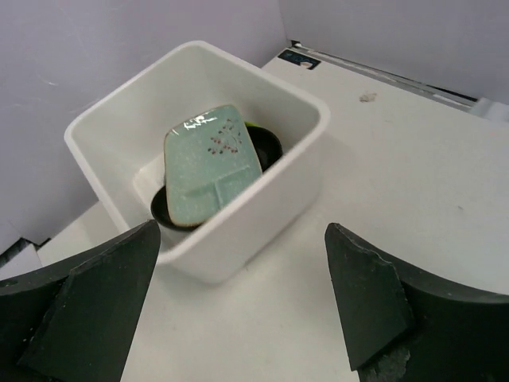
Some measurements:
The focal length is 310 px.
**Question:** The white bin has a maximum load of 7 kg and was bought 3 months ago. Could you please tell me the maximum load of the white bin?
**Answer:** The maximum load of the white bin is 7 kg.

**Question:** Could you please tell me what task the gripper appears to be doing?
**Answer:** The gripper seems to be picking items out of a container or placing them into it.

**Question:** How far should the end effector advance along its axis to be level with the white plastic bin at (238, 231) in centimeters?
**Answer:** Around 11.5 cm

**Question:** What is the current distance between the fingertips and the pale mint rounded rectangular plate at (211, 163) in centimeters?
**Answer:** Around 32.3 cm

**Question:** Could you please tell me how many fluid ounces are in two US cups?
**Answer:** There are 16 US fluid ounces in two US cups.

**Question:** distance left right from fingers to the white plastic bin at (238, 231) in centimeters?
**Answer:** Left: 1.3 cm

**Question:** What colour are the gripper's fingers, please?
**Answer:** Black or very dark grey

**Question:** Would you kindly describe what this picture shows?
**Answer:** A dark two-fingered gripper is held over a pale table, near a white bin containing a pale green rounded item with reddish spots and some dark objects, with grey panels behind.

